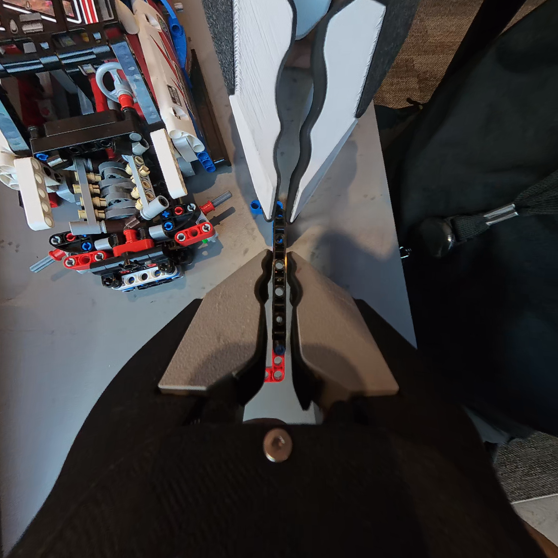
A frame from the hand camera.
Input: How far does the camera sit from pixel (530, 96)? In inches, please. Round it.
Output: 5 in
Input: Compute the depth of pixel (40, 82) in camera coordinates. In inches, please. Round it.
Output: 7 in
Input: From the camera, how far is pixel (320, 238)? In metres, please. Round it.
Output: 0.18 m
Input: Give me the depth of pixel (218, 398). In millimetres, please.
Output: 64 mm
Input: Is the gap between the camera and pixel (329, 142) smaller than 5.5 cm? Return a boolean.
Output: False
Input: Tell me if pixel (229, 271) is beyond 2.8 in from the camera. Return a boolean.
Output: True
